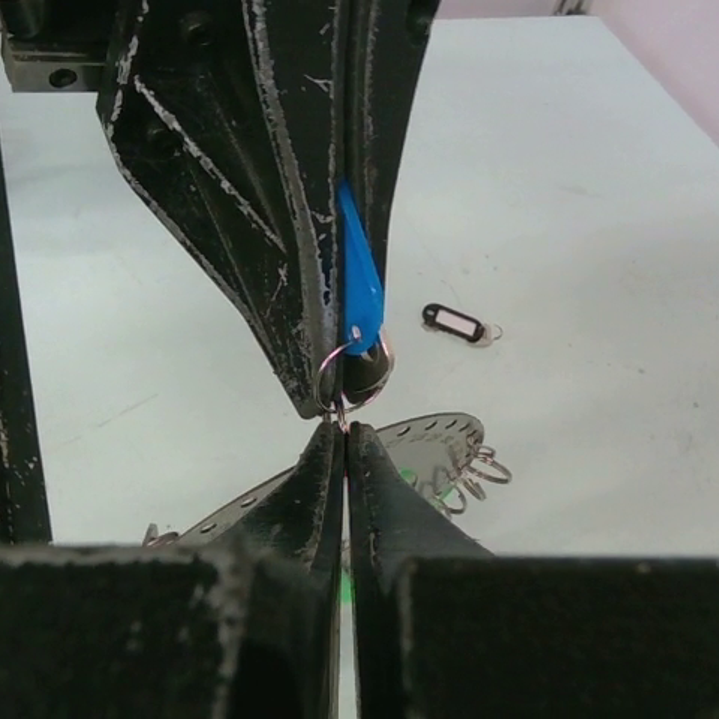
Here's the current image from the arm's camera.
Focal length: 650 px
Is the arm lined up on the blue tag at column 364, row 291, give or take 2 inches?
Yes.
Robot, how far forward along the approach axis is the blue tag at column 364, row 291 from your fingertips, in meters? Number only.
0.009
